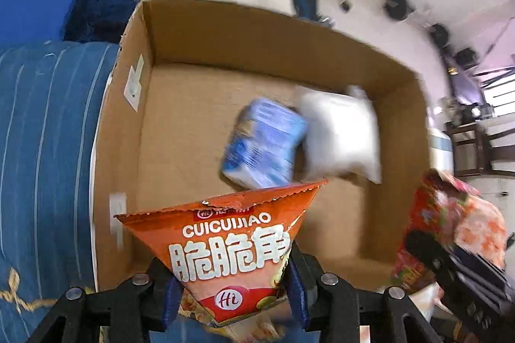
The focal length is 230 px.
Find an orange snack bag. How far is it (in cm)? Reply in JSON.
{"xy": [231, 245], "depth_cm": 8.7}
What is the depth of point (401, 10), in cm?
116.6
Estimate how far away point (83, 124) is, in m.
0.228
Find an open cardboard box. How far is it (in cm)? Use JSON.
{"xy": [194, 36], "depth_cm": 19.9}
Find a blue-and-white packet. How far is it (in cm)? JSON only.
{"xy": [265, 143], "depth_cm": 23.3}
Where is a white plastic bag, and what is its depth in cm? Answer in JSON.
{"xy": [341, 135], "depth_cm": 23.1}
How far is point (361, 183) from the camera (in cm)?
29.6
